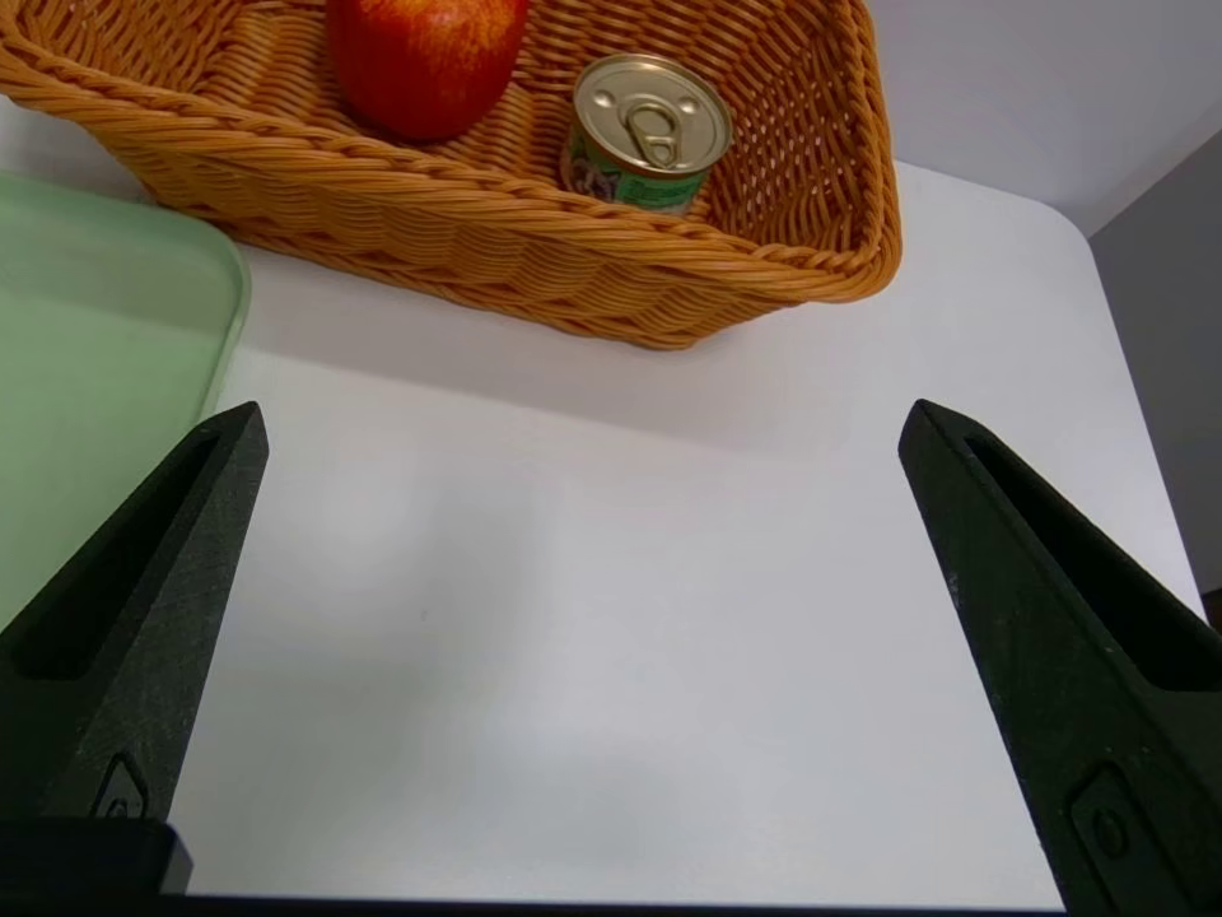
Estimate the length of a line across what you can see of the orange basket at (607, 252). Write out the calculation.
True size ≈ 26.0 cm
Edge pixels: (135, 174), (892, 174)
Size in pixels = 892 - 135 = 757 px
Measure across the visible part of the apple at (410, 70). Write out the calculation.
True size ≈ 6.8 cm
Edge pixels: (336, 70), (512, 70)
Size in pixels = 512 - 336 = 176 px
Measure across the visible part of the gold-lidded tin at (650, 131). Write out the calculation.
True size ≈ 6.3 cm
Edge pixels: (576, 117), (727, 147)
Size in pixels = √((727 - 576)² + (147 - 117)²) = 154 px
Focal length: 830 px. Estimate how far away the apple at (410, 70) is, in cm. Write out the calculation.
Depth = focal length × true size / size in pixels = 830 × 6.8 / 176 = 32.1 cm
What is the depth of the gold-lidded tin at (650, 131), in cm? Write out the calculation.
Depth = focal length × true size / size in pixels = 830 × 6.3 / 154 = 34.0 cm
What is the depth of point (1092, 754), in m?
0.075
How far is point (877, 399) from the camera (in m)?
0.359
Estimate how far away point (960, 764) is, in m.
0.285
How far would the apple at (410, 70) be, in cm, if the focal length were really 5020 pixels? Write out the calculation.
Depth = focal length × true size / size in pixels = 5020 × 6.8 / 176 = 194.0 cm
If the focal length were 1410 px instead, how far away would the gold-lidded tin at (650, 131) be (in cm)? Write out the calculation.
Depth = focal length × true size / size in pixels = 1410 × 6.3 / 154 = 57.7 cm
